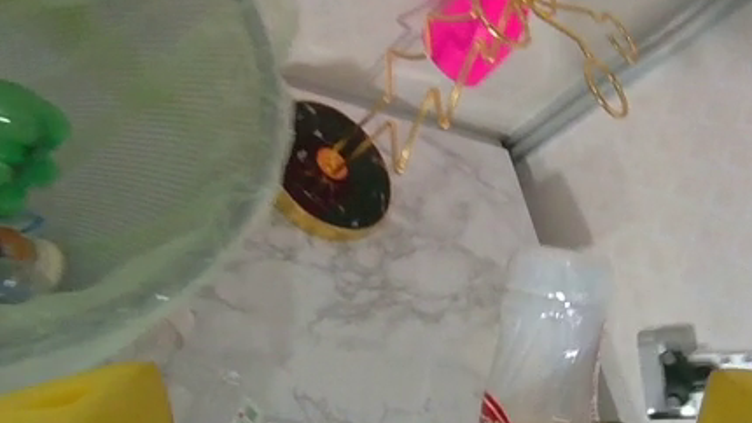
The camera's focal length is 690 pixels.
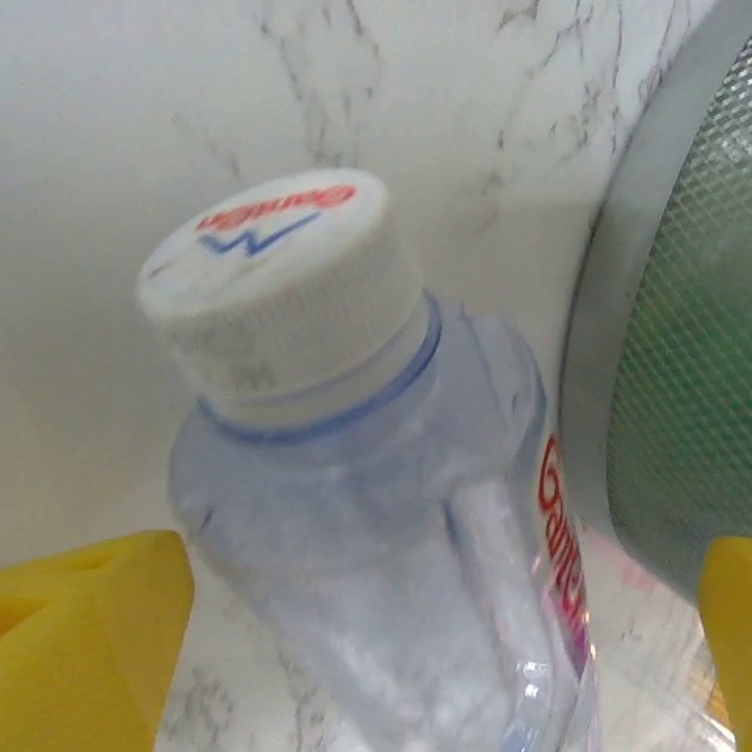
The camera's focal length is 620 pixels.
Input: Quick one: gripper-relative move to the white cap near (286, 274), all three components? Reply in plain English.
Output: Shift 1.6 centimetres left, 5.1 centimetres up and 1.0 centimetres back.
